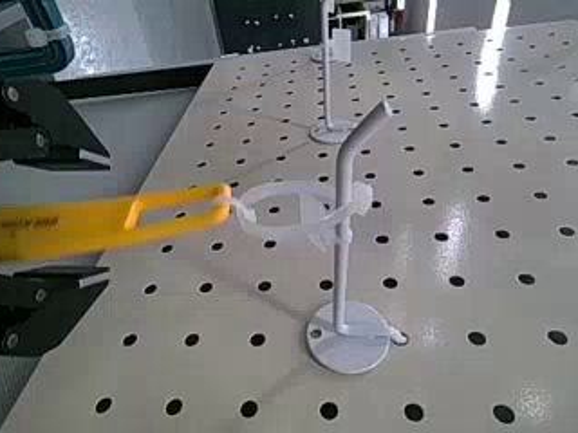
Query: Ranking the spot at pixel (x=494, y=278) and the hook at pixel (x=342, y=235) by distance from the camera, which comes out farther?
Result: the spot at pixel (x=494, y=278)
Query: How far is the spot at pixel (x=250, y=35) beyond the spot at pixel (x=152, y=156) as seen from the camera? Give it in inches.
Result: 152.8 in
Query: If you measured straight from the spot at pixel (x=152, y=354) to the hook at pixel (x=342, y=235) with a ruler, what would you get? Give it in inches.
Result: 4.0 in
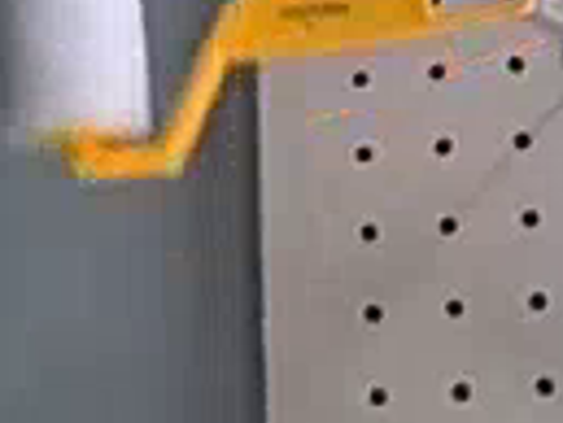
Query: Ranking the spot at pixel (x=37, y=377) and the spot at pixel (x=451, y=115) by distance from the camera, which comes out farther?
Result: the spot at pixel (x=37, y=377)
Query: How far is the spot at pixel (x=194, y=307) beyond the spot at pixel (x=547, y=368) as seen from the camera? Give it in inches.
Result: 2.5 in
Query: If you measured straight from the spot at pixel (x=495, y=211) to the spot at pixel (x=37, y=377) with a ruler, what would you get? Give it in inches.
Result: 7.6 in
